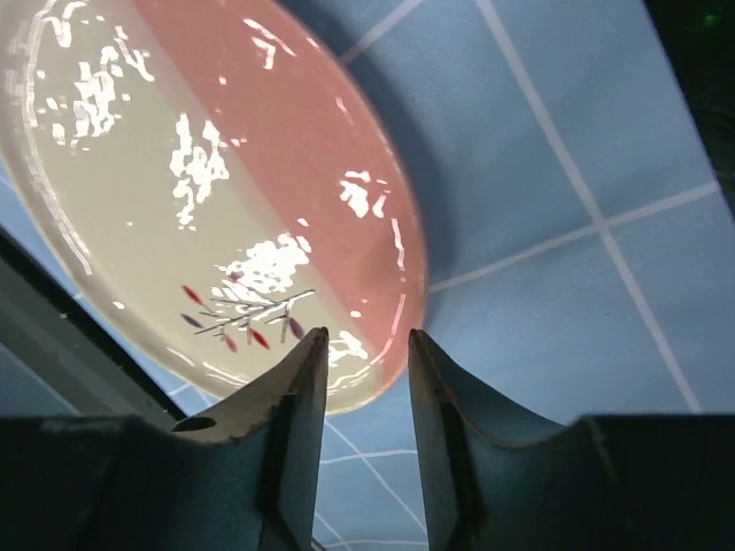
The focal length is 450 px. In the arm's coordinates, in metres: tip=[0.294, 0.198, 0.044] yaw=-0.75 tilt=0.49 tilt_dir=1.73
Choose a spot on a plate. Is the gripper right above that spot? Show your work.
Plate: at (202, 167)
Spot straight below the gripper: (398, 290)
Offset right in the image ≈ -0.086 m
Offset up in the image ≈ 0.037 m
Image right, in the arm's axes = (cos(yaw), sin(yaw)) = (cos(-0.75), sin(-0.75)) = (0.732, -0.682)
Image up, in the arm's axes = (-sin(yaw), cos(yaw)) = (0.682, 0.732)
Move = offset right × image right + offset up × image up = -0.086 × (0.732, -0.682) + 0.037 × (0.682, 0.732) = (-0.038, 0.086) m
New position = tip + move = (0.294, 0.198) + (-0.038, 0.086) = (0.256, 0.284) m
Distance to move = √((-0.038)² + 0.086²) = 0.094 m
Lined up (within 0.02 m)? 0.094 ≥ 0.02, so no
